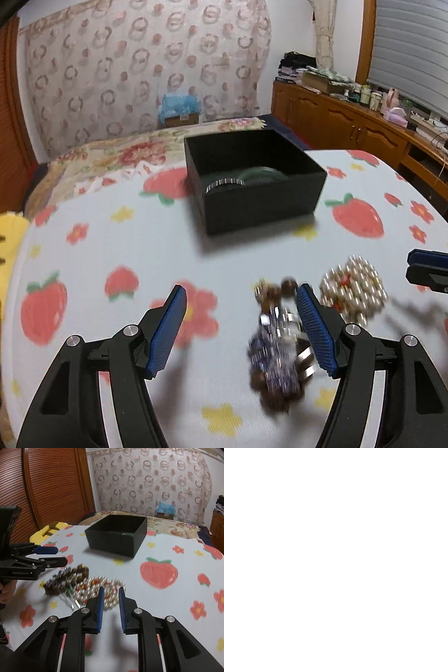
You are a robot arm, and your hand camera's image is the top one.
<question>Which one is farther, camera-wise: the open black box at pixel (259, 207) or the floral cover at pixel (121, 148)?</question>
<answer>The floral cover</answer>
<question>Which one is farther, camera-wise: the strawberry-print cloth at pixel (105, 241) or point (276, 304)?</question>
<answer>The strawberry-print cloth at pixel (105, 241)</answer>
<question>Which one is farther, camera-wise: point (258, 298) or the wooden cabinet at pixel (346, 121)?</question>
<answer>The wooden cabinet at pixel (346, 121)</answer>
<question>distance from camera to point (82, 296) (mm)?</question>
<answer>160 mm</answer>
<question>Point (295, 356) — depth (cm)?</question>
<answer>11.9 cm</answer>
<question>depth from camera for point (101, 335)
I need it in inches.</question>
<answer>5.4 in</answer>
